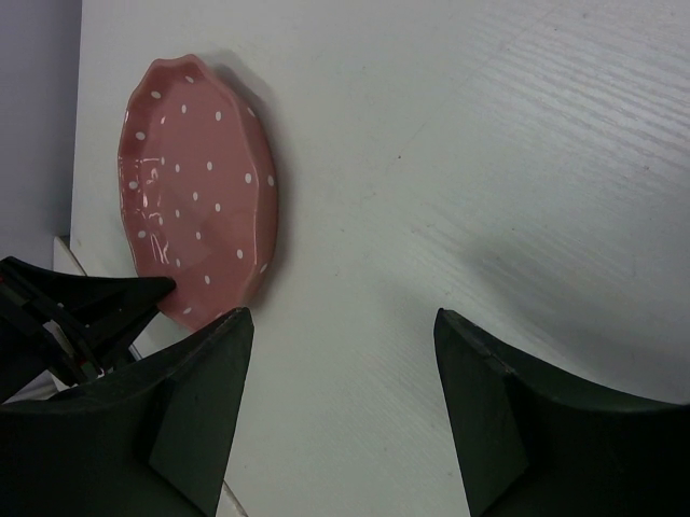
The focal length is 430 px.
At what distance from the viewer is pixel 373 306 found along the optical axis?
230 mm

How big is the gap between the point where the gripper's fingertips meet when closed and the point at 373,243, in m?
0.08

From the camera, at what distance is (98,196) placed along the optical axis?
460 millimetres

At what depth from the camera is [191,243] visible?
330 millimetres

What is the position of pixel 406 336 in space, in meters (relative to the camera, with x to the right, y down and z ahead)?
(0.034, 0.041, 0.218)

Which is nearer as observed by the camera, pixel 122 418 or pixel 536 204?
pixel 122 418

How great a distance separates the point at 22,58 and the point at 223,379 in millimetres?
511

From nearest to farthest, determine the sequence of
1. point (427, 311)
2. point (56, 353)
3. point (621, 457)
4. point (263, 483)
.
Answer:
1. point (621, 457)
2. point (427, 311)
3. point (56, 353)
4. point (263, 483)

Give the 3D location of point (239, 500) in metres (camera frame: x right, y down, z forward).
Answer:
(-0.085, 0.206, 0.355)

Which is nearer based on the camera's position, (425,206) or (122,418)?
(122,418)

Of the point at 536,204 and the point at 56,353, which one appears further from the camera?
the point at 56,353

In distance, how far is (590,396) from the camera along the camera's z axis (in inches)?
2.74

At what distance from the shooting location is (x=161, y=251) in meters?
0.36

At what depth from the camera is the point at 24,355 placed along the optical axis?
0.28 m

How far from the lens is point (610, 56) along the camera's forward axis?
14.5 centimetres

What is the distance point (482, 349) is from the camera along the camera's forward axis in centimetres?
10.1

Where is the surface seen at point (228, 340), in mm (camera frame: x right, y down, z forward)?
(-32, 24, 120)

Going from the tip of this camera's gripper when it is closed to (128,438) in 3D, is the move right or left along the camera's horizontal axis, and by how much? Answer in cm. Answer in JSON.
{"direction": "left", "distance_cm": 3.4}

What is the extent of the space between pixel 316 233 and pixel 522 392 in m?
0.18

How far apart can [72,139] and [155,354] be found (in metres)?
0.54

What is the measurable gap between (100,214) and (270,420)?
1.019 feet

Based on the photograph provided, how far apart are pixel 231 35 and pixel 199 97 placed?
47 millimetres

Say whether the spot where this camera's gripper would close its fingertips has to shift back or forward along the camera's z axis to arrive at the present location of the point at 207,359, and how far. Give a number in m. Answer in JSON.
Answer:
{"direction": "back", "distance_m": 0.047}

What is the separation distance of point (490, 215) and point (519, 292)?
0.03 m

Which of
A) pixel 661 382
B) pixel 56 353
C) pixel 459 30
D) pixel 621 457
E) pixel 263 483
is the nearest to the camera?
pixel 621 457

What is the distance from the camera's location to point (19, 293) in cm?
29.8

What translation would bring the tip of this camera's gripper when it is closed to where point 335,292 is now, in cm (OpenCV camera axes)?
(-0.3, 0.0, 9.8)
